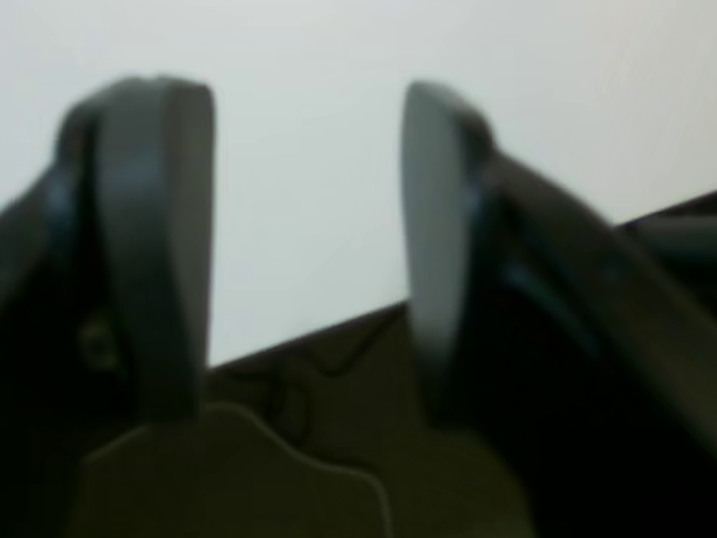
real distance the spot at pixel (33, 504) to the spot at pixel (692, 79): 20.7 centimeters
distance from camera to the spot at pixel (652, 164): 22.5 centimeters
camera-to-spot at pixel (586, 6) distance: 21.5 centimeters
range to the spot at pixel (33, 504): 8.2 centimeters
